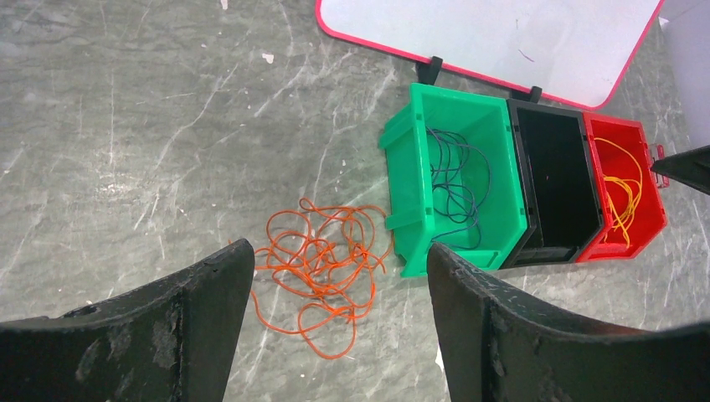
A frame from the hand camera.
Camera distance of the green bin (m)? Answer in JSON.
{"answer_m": 0.368}
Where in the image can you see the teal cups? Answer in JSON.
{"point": null}
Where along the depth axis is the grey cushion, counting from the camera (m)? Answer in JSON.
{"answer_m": null}
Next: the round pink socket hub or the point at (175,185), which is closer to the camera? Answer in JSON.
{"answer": null}
